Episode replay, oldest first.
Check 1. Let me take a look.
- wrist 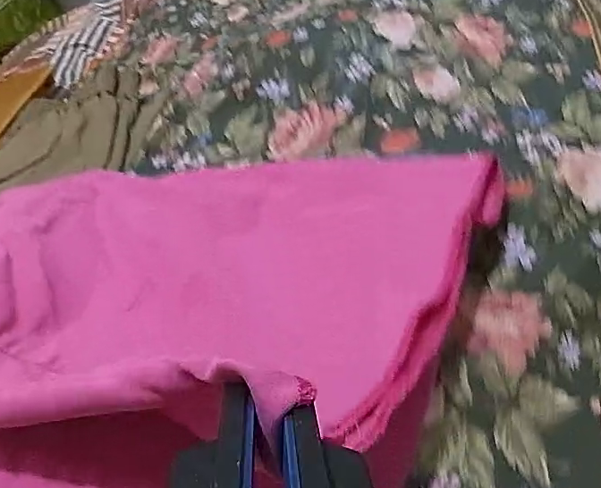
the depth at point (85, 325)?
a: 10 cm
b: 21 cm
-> b
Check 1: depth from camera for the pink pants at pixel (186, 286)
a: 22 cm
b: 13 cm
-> a
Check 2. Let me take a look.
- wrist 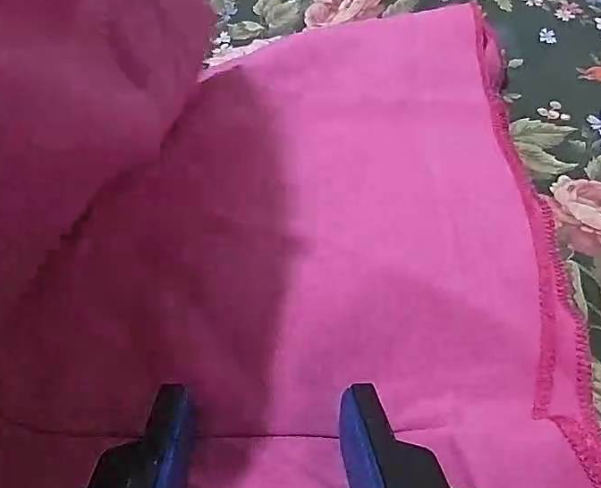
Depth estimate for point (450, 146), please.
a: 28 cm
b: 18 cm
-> b
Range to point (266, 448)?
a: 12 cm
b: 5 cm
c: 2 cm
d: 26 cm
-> a
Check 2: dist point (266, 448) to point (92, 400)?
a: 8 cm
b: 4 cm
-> b
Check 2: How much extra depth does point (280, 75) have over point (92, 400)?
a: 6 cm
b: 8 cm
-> b
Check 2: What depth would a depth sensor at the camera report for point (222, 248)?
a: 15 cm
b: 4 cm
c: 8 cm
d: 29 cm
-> a
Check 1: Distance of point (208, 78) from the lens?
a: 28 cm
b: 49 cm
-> b
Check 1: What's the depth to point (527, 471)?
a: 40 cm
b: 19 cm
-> b
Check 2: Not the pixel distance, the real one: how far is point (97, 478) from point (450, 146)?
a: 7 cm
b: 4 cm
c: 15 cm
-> c
